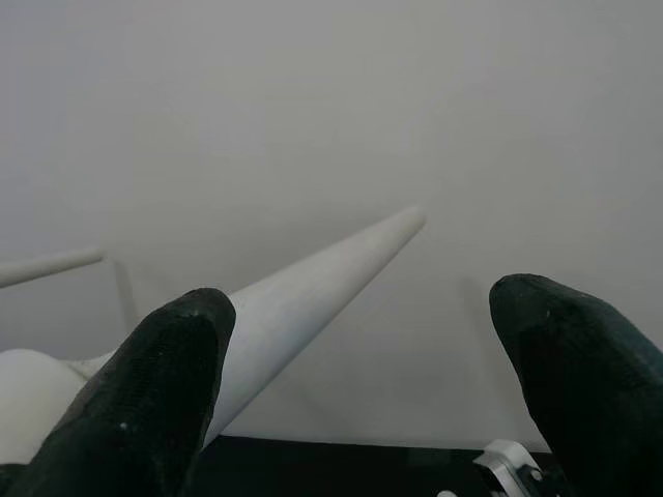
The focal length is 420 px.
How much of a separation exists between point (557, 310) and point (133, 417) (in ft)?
0.235

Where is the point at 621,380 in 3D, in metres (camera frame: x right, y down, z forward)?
(0.041, 0.019, 0.061)

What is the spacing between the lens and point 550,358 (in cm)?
7.4

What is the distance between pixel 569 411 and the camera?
68 mm

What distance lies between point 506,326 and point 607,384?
31 millimetres

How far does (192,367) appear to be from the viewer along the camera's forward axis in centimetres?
7.3

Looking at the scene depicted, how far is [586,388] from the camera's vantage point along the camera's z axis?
0.213ft

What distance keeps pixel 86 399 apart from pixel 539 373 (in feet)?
0.248

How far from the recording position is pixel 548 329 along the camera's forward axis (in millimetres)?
76

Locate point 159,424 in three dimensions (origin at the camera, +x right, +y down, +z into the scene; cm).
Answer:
(-2.6, 2.7, 6.3)

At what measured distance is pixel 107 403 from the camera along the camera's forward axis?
2.38 inches

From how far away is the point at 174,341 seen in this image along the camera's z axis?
0.233 feet

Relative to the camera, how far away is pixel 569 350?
0.230ft

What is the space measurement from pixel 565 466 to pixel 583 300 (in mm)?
29

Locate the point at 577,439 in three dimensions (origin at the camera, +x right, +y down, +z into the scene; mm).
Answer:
(39, 30, 67)

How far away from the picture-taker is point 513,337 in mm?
89
